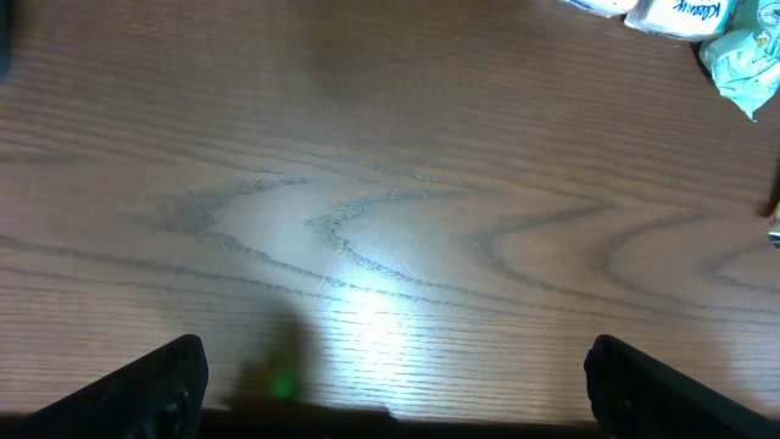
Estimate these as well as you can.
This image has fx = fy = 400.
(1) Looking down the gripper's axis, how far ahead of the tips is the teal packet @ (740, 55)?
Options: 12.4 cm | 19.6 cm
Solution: 19.6 cm
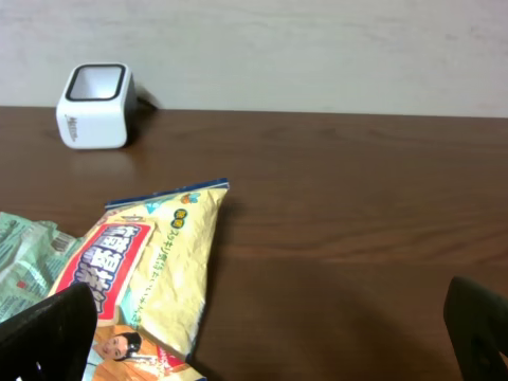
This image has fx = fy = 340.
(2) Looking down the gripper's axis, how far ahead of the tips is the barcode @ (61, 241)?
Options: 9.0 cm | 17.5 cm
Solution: 17.5 cm
